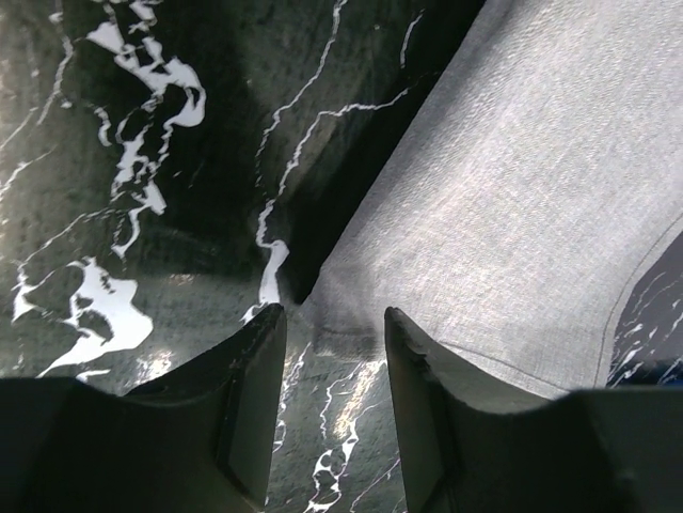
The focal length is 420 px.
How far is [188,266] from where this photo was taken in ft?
0.462

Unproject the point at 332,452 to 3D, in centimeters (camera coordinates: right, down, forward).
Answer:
(-0.6, 11.5, 24.9)

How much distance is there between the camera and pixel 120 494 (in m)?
0.044

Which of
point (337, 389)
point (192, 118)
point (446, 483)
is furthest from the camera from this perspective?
point (337, 389)

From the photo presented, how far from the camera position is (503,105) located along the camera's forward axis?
0.490 ft

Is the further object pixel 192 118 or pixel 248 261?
pixel 248 261

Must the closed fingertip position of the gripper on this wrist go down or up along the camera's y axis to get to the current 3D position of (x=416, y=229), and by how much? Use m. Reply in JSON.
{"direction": "up", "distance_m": 0.031}

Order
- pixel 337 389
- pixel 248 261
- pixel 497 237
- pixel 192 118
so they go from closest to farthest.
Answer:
pixel 192 118, pixel 248 261, pixel 497 237, pixel 337 389

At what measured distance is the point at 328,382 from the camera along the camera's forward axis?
0.686 feet

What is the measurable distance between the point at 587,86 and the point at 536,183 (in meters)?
0.043

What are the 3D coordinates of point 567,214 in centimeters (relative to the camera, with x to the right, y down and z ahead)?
(11.5, -2.4, 21.3)

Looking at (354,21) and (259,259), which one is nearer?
(354,21)

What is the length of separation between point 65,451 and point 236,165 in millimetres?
105

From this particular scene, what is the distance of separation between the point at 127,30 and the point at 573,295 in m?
0.267

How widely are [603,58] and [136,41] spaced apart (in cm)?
16.6

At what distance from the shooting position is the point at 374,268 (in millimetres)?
167

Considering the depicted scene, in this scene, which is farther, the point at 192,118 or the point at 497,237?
the point at 497,237

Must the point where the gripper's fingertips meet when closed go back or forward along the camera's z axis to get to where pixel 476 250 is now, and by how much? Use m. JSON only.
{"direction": "forward", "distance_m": 0.044}

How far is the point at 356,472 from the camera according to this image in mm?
278

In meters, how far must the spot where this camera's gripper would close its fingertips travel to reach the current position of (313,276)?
0.023

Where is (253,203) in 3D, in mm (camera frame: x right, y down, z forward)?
(-30, -19, 139)

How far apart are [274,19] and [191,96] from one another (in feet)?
0.101

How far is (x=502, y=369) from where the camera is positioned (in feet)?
0.866

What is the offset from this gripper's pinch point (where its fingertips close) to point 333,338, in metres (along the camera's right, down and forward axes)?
(-0.002, 0.012, 0.017)

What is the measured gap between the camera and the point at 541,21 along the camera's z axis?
13.6cm

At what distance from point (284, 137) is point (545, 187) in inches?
5.06

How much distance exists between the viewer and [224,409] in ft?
0.229
